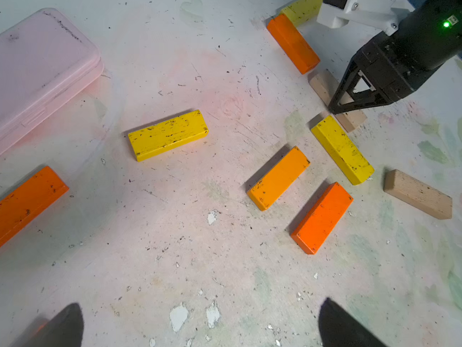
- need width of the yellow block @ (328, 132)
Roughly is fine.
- My estimate is 34 mm.
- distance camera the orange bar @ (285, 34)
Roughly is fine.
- The depth is 341 mm.
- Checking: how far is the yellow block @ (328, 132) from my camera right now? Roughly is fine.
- Its depth is about 313 mm.
